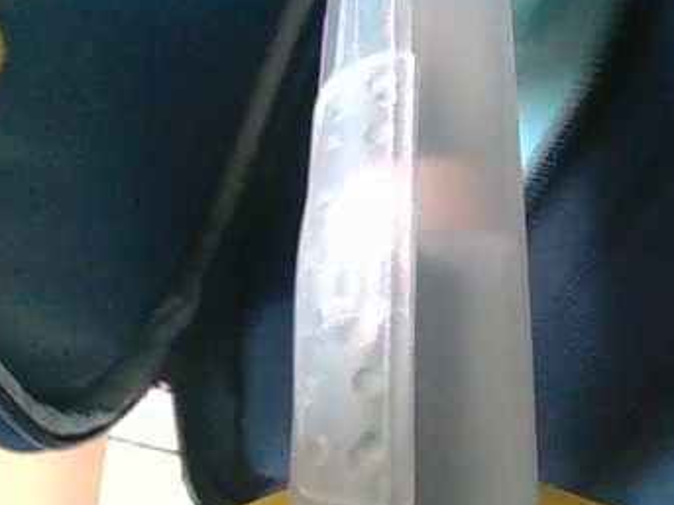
Under 1 in from the camera, the surface at (390, 415)?
Answer:
Nope
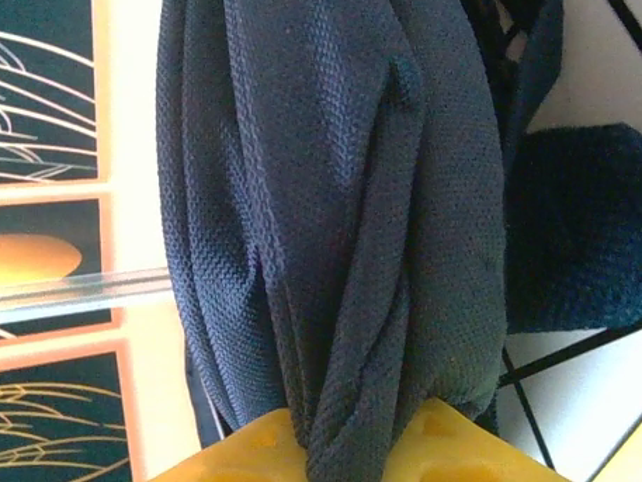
Under 6 in from the camera, the surface at (462, 295)?
Answer:
Yep
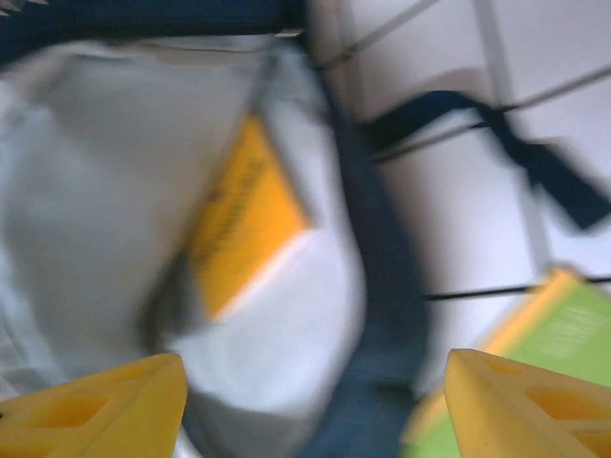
Under 7 in from the camera, the blurred yellow book at (243, 224)?
Answer:
Nope
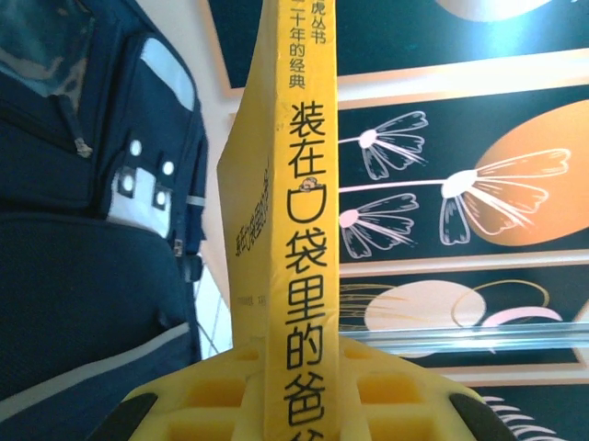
Under 5.6 in from the camera, the yellow book at (308, 231)?
Answer:
Yep
